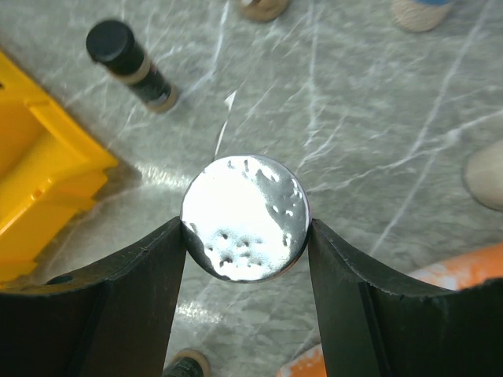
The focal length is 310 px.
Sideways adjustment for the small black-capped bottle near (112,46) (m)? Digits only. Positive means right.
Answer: -0.112
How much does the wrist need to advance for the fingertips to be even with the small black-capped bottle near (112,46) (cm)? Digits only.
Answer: 16.0
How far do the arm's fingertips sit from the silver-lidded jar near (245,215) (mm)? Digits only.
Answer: 16
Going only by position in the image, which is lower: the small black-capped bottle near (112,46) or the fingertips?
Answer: the fingertips
